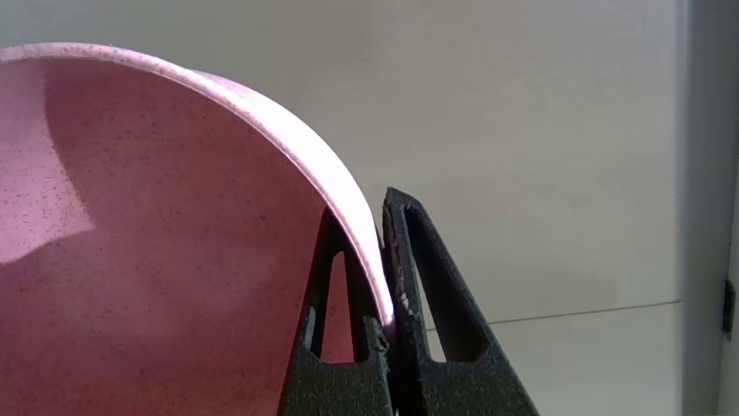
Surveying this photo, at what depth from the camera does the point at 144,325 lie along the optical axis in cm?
17.3

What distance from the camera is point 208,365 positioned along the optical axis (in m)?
0.17

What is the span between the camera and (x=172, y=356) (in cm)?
17.3

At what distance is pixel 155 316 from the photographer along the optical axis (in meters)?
0.17

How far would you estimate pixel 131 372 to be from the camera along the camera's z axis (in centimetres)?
17.0
